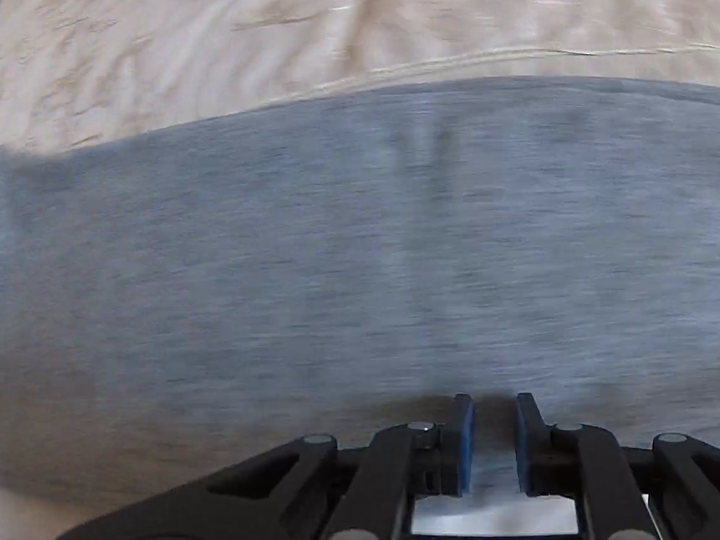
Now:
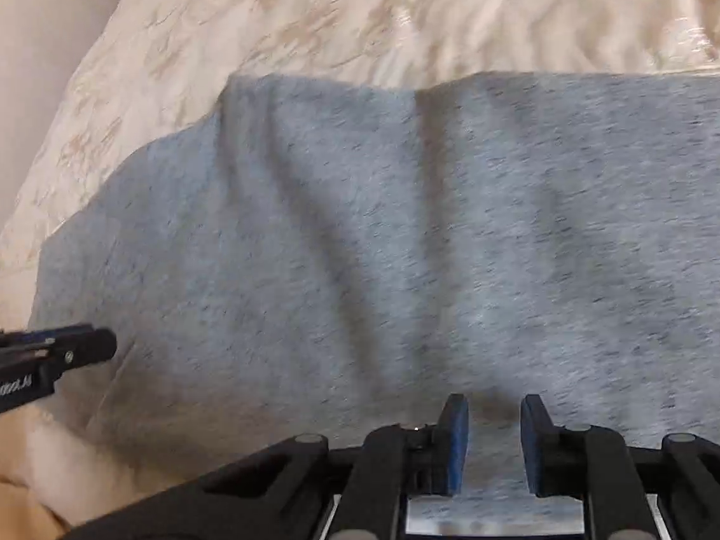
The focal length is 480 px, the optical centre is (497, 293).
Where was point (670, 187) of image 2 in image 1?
[237, 222]
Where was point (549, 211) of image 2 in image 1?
[151, 251]
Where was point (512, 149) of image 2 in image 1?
[143, 194]
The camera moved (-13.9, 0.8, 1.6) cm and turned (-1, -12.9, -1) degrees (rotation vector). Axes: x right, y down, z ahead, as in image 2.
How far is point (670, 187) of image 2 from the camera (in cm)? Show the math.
Same point in image 1: (237, 222)
Lens distortion: too large to triangulate
Depth by eye: about 18.5 cm
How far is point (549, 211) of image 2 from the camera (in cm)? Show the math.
Same point in image 1: (151, 251)
Lens distortion: too large to triangulate
Depth by eye: about 19.5 cm
